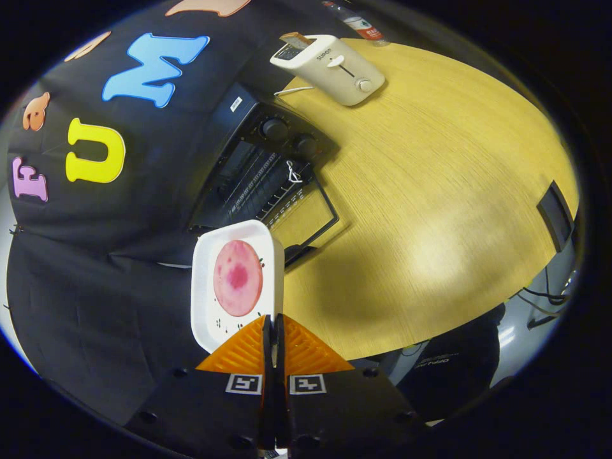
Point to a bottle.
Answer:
[361, 25]

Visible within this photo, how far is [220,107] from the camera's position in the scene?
13.03 inches

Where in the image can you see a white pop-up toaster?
(328, 67)

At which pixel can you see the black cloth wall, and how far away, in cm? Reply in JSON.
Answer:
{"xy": [121, 267], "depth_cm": 59.8}

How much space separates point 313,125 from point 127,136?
0.650 metres

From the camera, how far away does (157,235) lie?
746 millimetres

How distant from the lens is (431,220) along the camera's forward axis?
0.740ft

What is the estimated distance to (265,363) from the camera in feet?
0.261

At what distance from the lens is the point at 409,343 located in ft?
0.633

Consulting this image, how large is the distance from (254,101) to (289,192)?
20.4cm

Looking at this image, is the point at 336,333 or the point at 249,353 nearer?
the point at 249,353

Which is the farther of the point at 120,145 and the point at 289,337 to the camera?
the point at 120,145

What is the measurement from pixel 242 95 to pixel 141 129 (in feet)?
1.617

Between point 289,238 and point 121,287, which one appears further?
point 121,287

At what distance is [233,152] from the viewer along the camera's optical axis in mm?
266

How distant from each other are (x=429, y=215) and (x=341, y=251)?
0.151 m

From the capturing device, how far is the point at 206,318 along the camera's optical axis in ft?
0.633

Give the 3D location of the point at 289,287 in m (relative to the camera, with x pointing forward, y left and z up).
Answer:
(0.382, 0.029, -0.129)

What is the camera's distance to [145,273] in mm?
658

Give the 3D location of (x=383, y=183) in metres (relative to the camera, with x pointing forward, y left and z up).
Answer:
(0.293, -0.120, 0.079)

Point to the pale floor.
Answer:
(542, 300)
